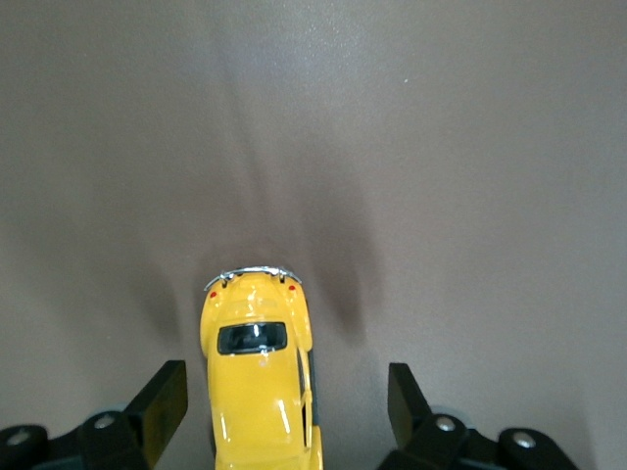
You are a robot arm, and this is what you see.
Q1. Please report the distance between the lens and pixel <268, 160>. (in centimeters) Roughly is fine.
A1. 16 centimeters

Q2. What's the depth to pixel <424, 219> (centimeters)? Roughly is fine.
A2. 17 centimeters

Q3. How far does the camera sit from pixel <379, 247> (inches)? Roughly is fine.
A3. 7 inches

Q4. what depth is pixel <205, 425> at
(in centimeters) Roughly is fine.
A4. 18 centimeters

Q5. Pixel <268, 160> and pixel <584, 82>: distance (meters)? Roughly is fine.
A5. 0.15 meters

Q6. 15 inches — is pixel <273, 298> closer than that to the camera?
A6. yes

